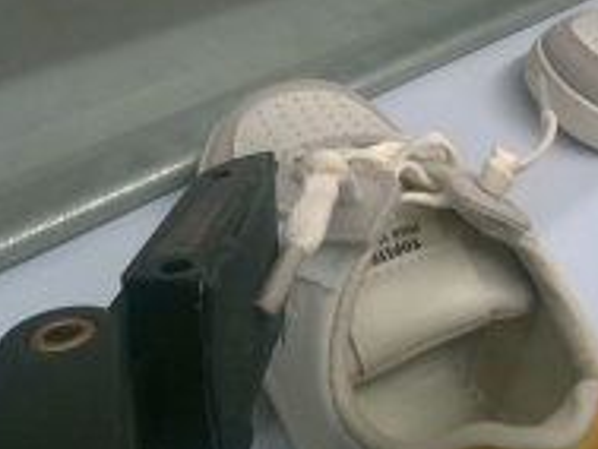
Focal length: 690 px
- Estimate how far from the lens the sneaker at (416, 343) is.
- 15.5 centimetres
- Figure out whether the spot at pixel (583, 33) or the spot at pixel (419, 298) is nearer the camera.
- the spot at pixel (419, 298)
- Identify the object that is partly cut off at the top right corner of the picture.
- A light-colored shoe
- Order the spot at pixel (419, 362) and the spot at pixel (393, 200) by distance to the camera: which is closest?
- the spot at pixel (393, 200)
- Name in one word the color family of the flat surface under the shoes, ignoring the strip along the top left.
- Blue
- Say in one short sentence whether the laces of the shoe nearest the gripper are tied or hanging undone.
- The laces are tied.
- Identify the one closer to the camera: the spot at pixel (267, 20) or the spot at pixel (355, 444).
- the spot at pixel (355, 444)
